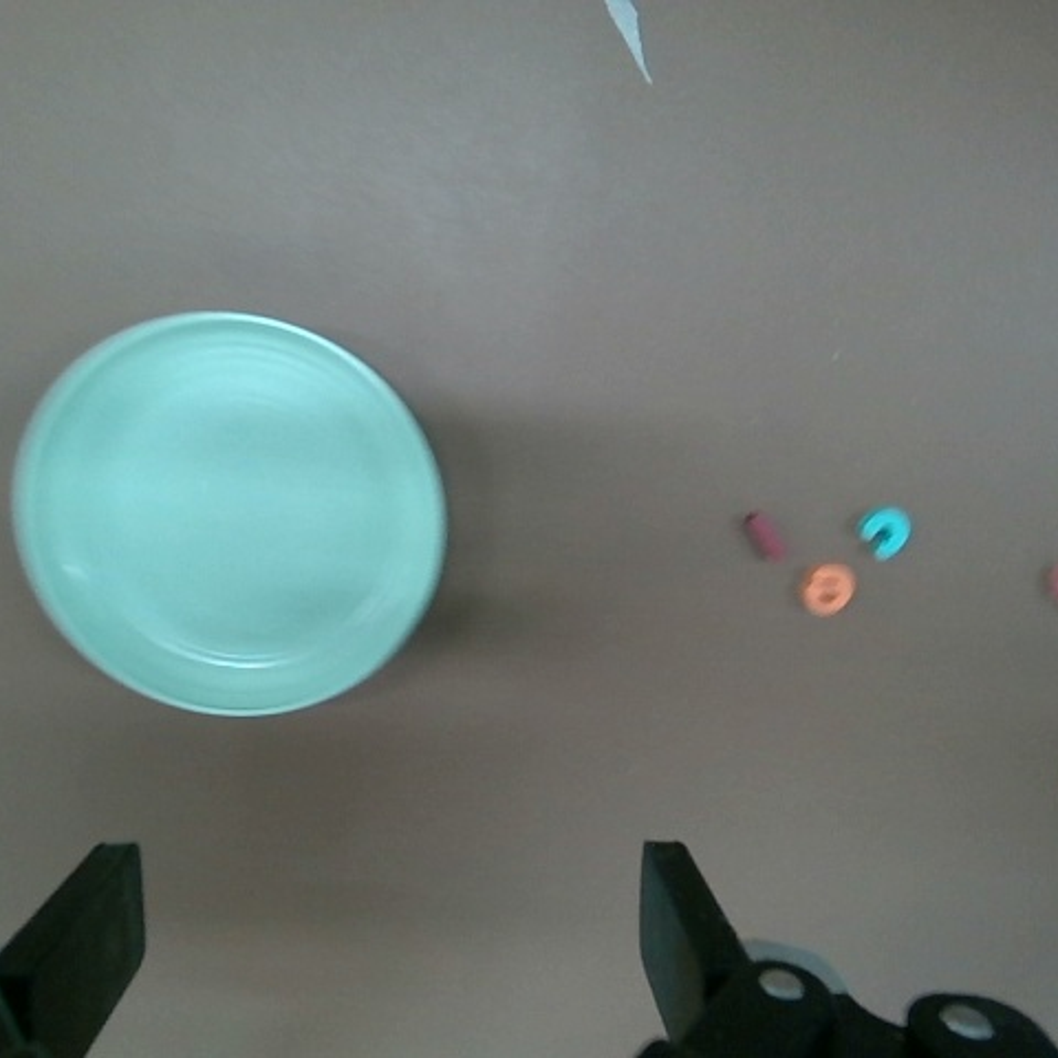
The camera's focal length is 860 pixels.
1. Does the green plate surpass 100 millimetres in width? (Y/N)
Y
